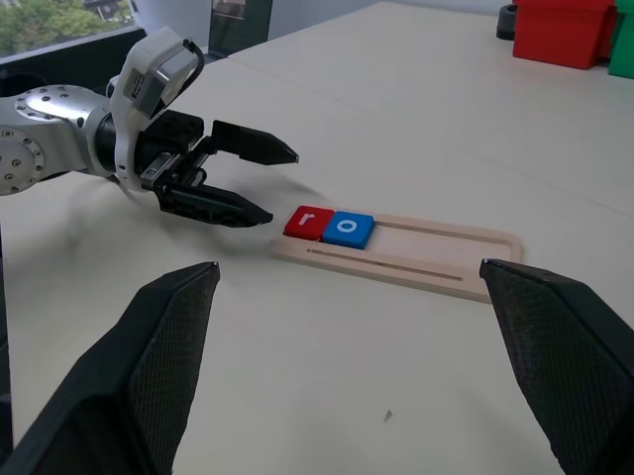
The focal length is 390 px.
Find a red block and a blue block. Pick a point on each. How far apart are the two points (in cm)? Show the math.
Red block: pixel (309, 222), depth ≈ 29.8 cm
Blue block: pixel (349, 230), depth ≈ 28.7 cm
Offset in the image plane ≈ 3.0 cm
Depth offset = 29.8 - 28.7 = 1.1 cm
Straight-line distance = sqrt(offset in the image plane^2 + depth offset^2) = sqrt(3.0^2 + 1.1^2) = 3.2 cm
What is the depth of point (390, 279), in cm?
25.7
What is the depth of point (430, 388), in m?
0.196
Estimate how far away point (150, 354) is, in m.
0.062
